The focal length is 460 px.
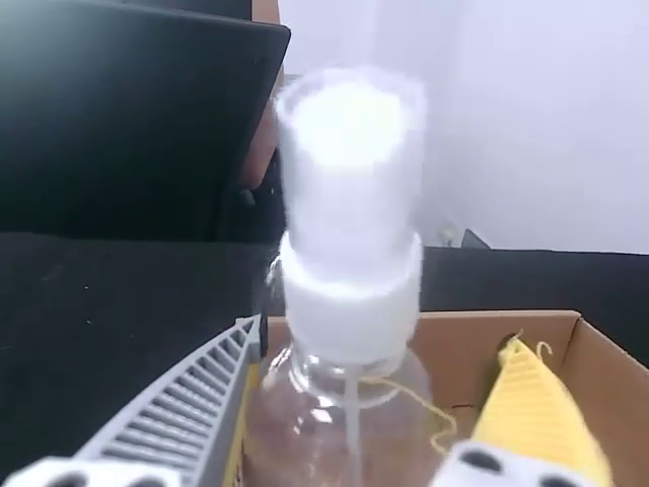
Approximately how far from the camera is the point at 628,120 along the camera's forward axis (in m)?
0.779

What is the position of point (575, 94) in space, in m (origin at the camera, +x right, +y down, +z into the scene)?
(0.495, -0.268, 0.873)

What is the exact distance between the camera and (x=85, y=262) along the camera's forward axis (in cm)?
32.1

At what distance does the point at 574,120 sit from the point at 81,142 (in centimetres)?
84.5

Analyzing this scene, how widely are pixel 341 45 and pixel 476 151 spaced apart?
1.975 ft

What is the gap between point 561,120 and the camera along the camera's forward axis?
2.981 ft

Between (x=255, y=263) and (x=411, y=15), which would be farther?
(x=411, y=15)

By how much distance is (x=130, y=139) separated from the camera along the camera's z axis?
51.8cm

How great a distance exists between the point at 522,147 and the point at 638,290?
69.9 cm

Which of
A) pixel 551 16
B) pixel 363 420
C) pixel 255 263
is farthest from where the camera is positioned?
pixel 551 16

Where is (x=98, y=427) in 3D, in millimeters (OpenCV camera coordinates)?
(-92, 82, 200)

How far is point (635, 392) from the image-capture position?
0.177 metres

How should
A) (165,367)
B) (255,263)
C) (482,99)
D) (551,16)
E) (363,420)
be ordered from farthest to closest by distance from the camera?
(482,99)
(551,16)
(255,263)
(165,367)
(363,420)

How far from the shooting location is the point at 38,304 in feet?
0.892

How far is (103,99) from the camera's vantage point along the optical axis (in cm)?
49.0

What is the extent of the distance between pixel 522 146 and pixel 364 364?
1045mm

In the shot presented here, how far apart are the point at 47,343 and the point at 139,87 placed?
13.05 inches

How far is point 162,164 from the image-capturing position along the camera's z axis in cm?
54.2

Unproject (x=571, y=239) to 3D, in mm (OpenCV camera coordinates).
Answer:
(508, 5, 910)

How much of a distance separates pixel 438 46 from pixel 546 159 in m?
0.504

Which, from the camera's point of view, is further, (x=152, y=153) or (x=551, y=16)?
(x=551, y=16)

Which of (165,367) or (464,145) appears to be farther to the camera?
(464,145)

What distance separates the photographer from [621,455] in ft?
0.595
